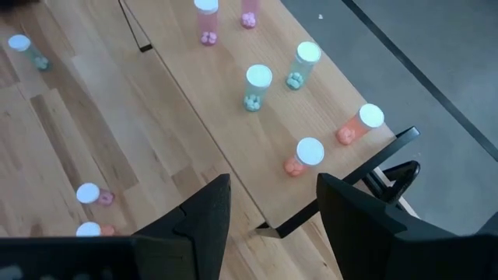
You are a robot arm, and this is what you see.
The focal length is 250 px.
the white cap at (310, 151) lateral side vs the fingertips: right
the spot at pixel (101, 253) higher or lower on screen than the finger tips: lower
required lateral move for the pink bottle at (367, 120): right
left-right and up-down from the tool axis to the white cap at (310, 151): 0.041 m to the right, then 0.036 m down
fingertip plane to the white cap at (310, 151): 0.120 m
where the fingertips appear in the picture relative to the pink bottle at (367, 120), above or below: below
